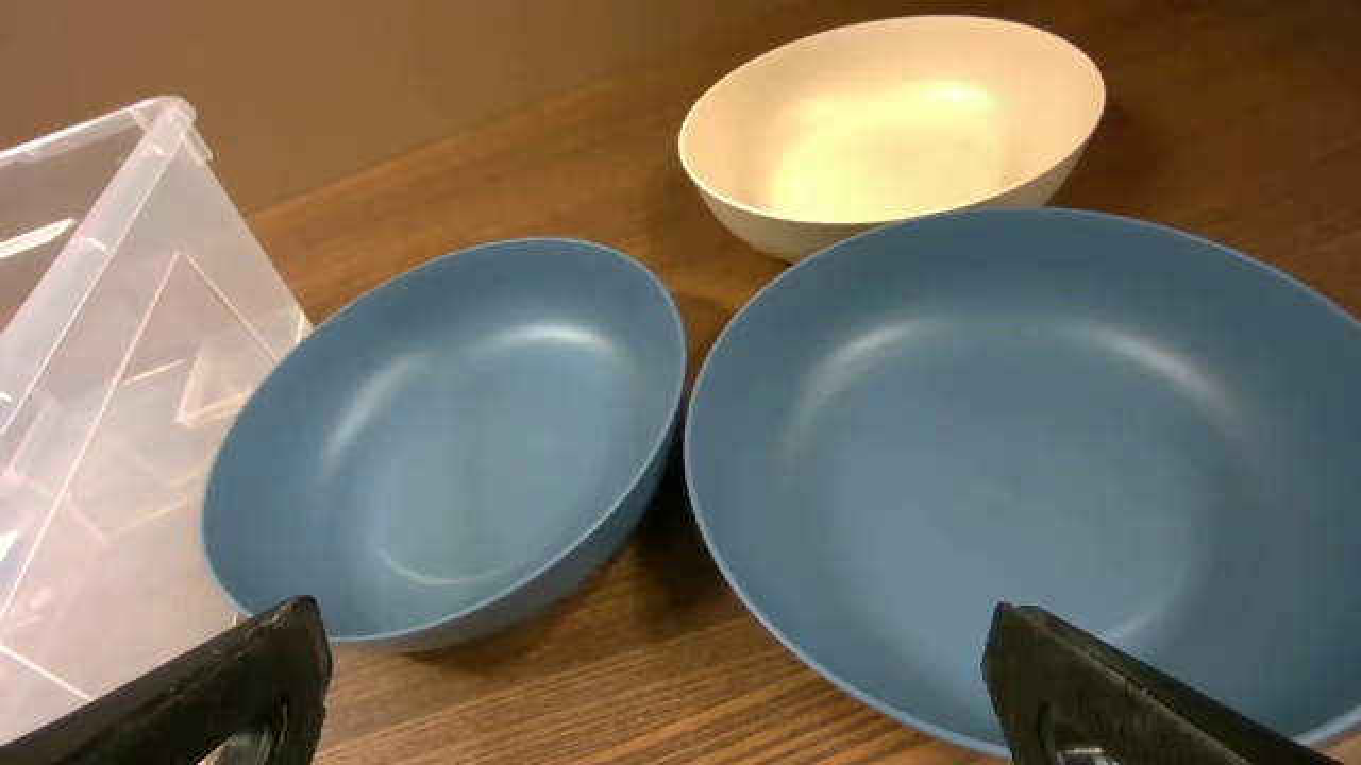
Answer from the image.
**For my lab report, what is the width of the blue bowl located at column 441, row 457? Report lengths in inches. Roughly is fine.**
roughly 7 in

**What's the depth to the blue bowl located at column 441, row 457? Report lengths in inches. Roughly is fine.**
roughly 12 in

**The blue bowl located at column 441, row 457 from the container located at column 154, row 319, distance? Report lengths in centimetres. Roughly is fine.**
roughly 13 cm

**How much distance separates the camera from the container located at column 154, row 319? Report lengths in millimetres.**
roughly 278 mm

